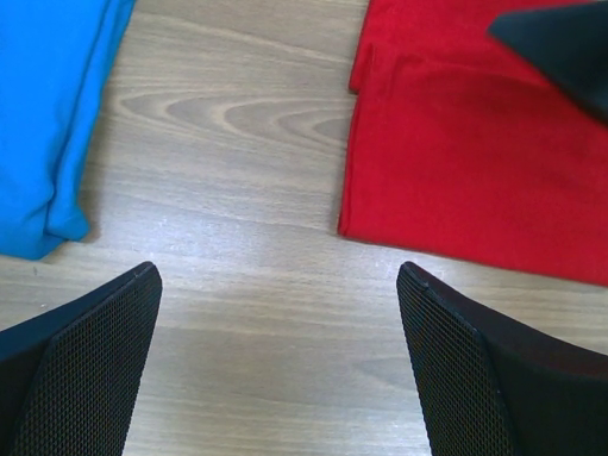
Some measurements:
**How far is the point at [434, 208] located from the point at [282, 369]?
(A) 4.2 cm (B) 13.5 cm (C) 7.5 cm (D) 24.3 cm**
(B) 13.5 cm

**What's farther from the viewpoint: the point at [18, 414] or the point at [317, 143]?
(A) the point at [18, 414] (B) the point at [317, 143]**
(B) the point at [317, 143]

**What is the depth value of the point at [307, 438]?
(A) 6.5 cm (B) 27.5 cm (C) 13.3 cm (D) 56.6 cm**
(B) 27.5 cm

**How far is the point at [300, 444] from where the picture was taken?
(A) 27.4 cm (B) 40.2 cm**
(A) 27.4 cm

